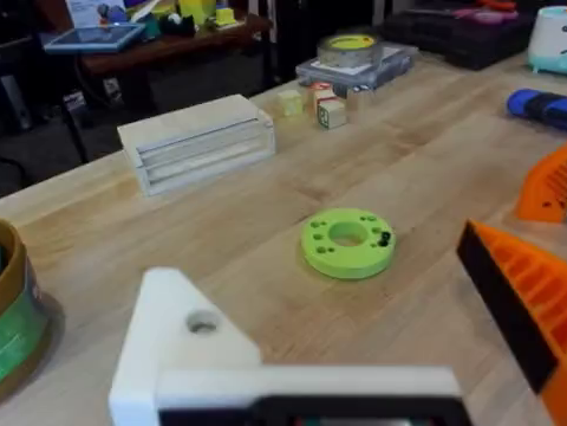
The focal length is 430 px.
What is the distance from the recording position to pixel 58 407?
0.313 metres

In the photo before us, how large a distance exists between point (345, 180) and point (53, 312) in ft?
1.138

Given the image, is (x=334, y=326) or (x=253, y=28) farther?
(x=253, y=28)

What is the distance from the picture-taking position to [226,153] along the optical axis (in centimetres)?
57.3

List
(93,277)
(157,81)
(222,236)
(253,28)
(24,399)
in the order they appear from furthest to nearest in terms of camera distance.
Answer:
(157,81)
(253,28)
(222,236)
(93,277)
(24,399)

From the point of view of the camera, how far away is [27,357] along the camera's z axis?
1.055ft

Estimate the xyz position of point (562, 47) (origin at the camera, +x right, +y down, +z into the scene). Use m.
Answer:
(0.435, -0.257, 0.698)

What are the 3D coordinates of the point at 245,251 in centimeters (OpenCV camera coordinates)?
(-4.0, 3.9, 43.8)

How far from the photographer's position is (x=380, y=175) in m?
0.533

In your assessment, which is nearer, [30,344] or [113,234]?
[30,344]

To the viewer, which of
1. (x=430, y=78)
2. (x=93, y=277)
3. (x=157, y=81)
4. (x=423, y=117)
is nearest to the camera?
(x=93, y=277)

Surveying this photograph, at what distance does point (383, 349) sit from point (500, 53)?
667 mm

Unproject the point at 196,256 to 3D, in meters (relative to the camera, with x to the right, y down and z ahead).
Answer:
(-0.089, 0.044, 0.437)

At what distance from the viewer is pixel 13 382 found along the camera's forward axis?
31.7 centimetres

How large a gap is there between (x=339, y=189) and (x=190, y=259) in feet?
0.638

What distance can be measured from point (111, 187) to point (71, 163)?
217.8cm

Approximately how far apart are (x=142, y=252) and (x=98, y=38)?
1311 mm

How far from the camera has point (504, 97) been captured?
68.1 cm

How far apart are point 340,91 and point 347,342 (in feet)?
1.579

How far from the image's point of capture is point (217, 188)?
1.748 feet

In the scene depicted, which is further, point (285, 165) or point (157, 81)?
point (157, 81)

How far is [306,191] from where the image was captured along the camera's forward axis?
51.8cm

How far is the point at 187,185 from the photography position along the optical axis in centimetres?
54.5
